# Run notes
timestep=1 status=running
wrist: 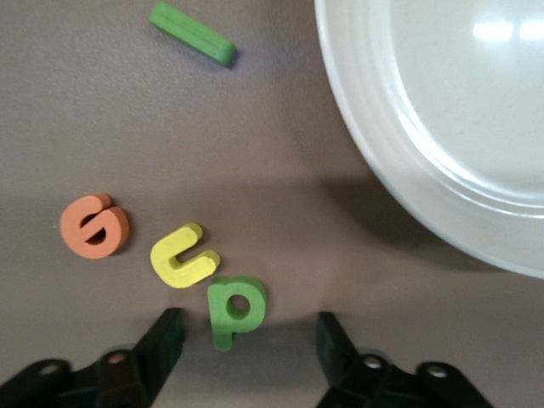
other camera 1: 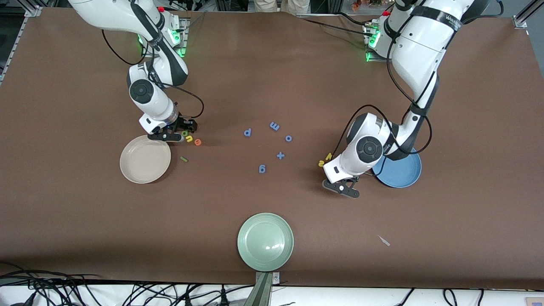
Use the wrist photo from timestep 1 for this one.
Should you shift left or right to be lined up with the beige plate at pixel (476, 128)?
right
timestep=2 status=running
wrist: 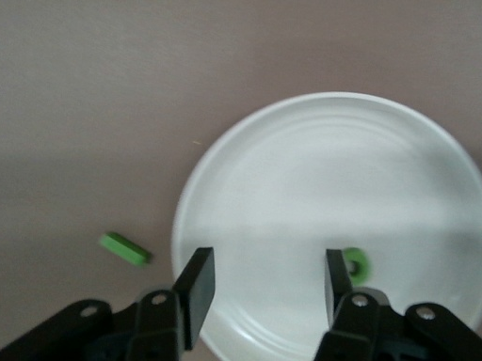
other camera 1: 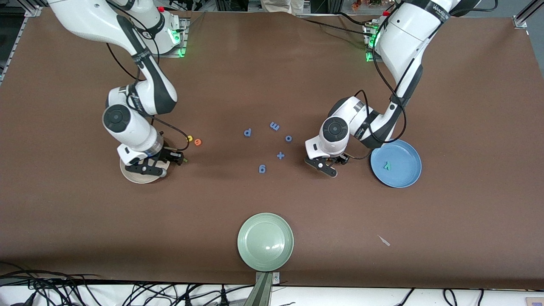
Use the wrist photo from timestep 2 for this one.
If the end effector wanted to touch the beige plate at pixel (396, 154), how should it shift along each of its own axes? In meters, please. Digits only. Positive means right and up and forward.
(+0.08, +0.04, +0.07)
